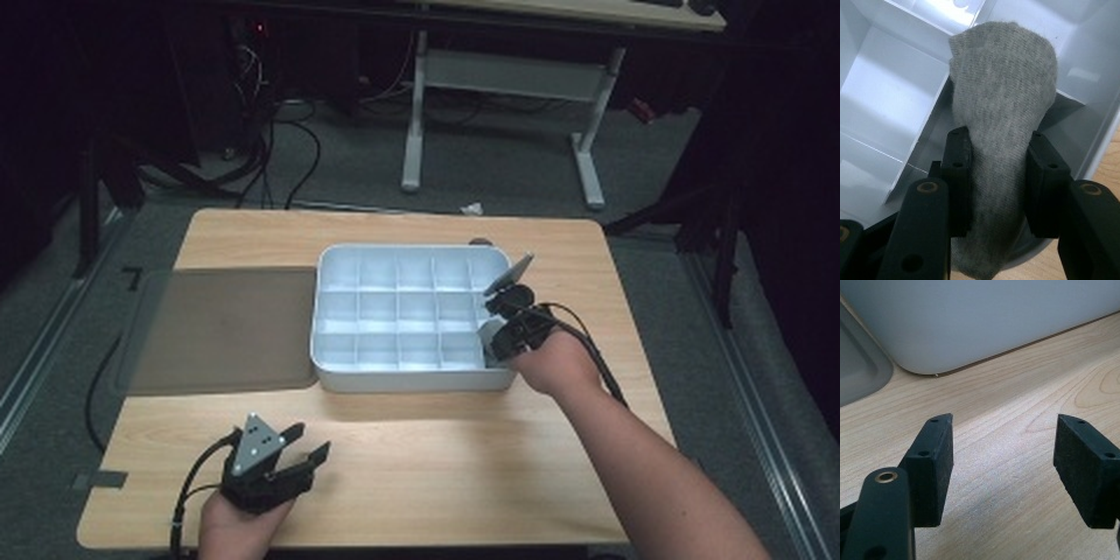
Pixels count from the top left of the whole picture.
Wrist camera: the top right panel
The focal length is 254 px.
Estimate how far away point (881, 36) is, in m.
0.152
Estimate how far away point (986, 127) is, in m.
0.088
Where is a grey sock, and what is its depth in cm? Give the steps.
Pixel: (1000, 110)
Endpoints: (1003, 22), (1003, 263)
Apparent span = 263 - 22 = 241 px
Real span ~ 8.2 cm
Distance = focal length * real span / apparent span = 254 * 8.2 / 241 = 8.6 cm
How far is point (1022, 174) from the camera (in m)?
0.089
